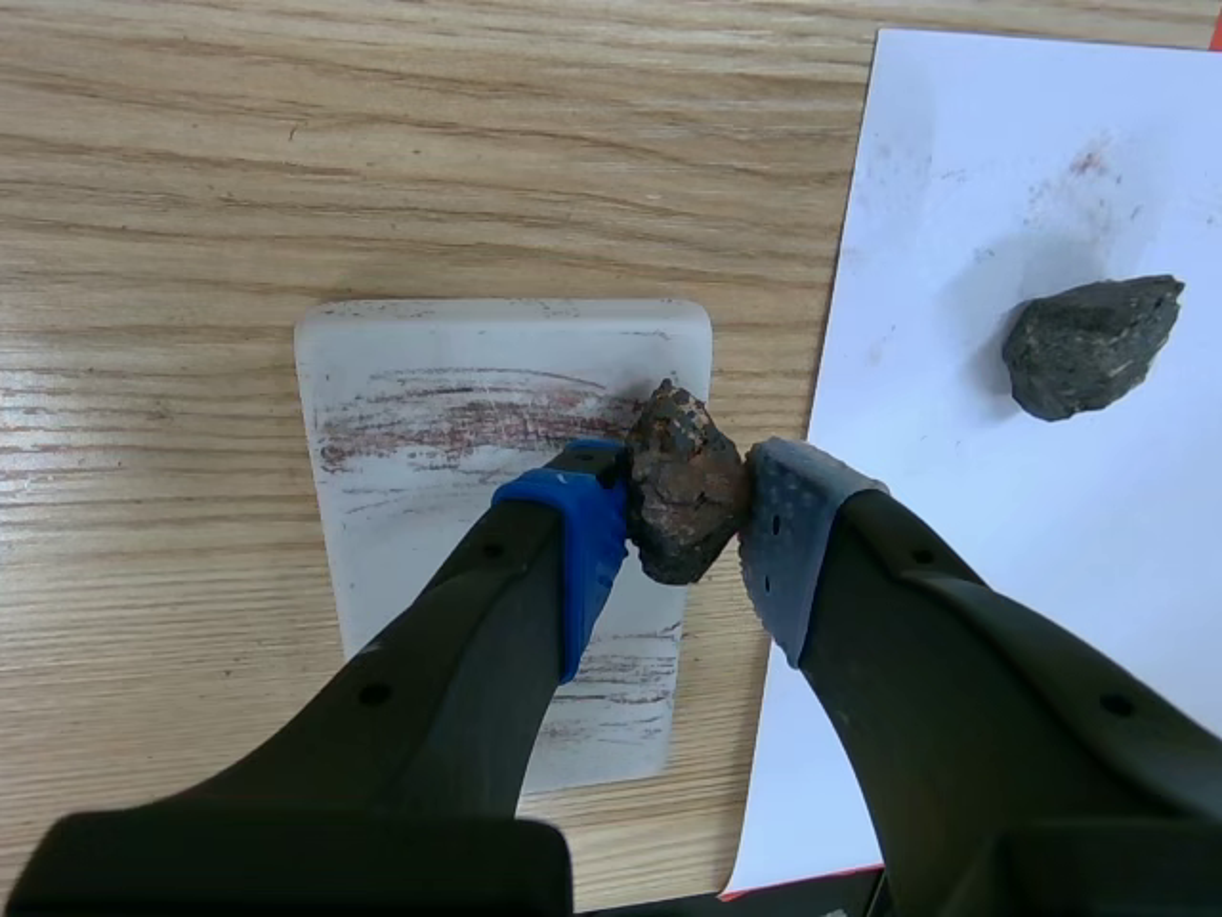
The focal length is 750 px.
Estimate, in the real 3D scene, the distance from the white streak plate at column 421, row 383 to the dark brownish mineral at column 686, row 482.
It's about 5.0 centimetres.
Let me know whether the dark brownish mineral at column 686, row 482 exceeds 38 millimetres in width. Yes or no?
No
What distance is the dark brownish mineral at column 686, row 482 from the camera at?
Approximately 13.4 centimetres.
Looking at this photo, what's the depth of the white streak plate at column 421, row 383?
Somewhere near 11.0 centimetres.
